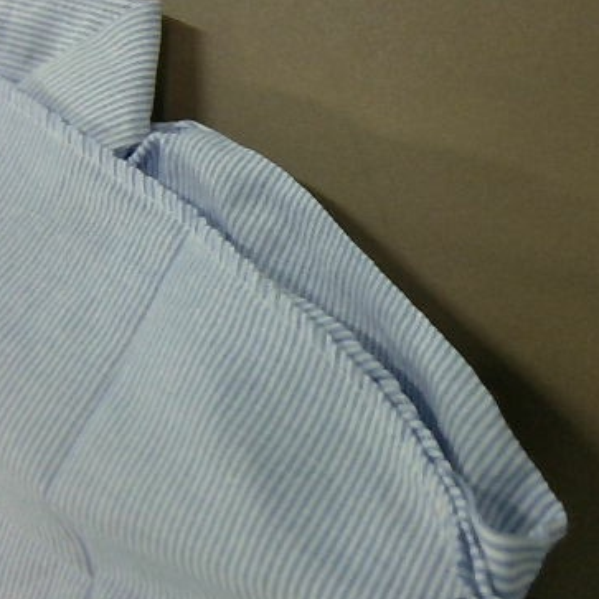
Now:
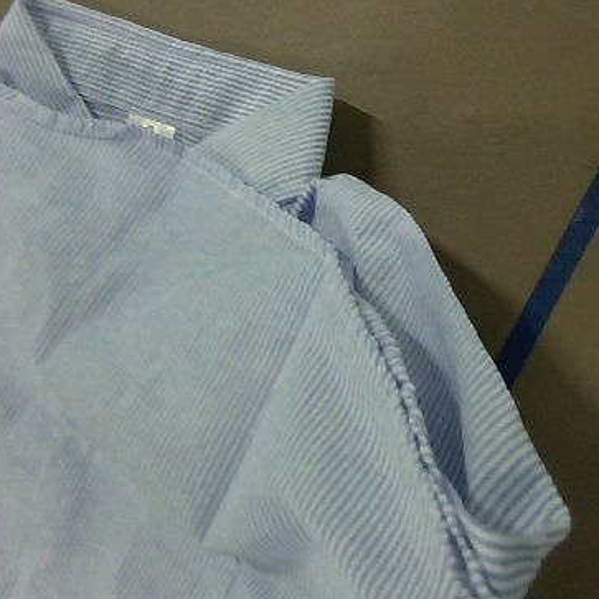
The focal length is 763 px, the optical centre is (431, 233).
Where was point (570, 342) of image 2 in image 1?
out of view
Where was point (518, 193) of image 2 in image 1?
out of view
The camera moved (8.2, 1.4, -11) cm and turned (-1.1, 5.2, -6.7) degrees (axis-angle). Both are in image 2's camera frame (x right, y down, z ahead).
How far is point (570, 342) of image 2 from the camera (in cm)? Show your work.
Match in image 1: out of view, so can't triangulate
Depth ≈ 28.8 cm
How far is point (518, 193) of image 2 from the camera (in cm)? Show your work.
Match in image 1: out of view, so can't triangulate
Depth ≈ 29.4 cm
